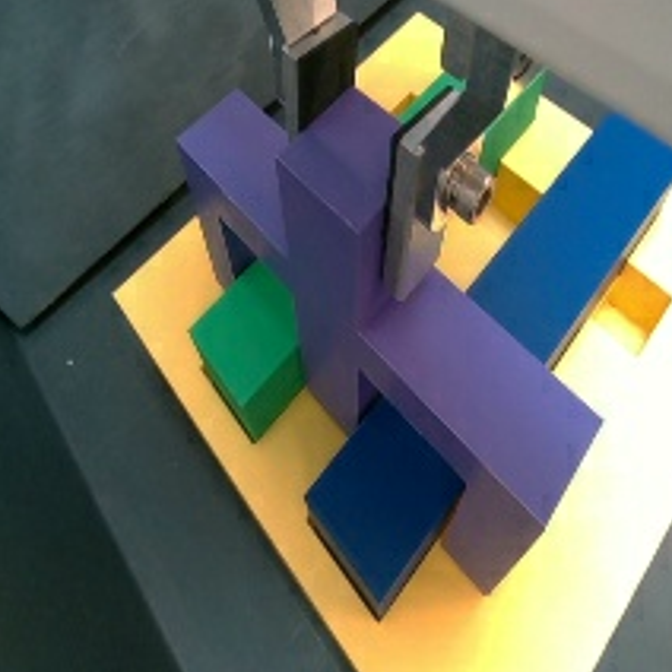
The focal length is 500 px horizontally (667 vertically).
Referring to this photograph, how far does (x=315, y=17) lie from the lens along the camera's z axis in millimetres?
130

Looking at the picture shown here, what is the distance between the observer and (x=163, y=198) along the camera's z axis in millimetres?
333

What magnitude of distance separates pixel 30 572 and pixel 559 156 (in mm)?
284

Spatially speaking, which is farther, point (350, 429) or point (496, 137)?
point (496, 137)

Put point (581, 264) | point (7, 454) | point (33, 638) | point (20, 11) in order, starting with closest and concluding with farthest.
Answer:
point (33, 638) < point (581, 264) < point (7, 454) < point (20, 11)

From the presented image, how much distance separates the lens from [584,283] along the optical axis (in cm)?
19.6

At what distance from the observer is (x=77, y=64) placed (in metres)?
0.300

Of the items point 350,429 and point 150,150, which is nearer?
point 350,429

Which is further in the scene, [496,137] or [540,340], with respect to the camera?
[496,137]

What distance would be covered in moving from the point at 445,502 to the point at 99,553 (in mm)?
169

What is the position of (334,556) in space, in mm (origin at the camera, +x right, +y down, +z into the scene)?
(-1, 60, 183)

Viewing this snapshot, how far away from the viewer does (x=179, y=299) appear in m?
0.242

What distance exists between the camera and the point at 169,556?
9.69 inches

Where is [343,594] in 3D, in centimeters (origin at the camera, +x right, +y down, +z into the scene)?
(0.3, 7.2, 18.5)

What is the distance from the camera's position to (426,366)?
14.3 centimetres

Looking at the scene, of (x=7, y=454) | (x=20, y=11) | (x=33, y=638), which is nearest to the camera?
(x=33, y=638)

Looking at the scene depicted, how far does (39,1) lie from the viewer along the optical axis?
0.943 feet

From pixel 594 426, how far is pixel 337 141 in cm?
9.0

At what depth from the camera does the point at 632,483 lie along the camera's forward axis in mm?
193

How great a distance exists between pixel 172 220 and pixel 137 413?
4.25 inches

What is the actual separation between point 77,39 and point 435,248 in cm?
27.3

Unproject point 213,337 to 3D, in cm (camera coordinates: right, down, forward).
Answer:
(-4.9, 0.0, 19.9)

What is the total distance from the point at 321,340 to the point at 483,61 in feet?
0.307
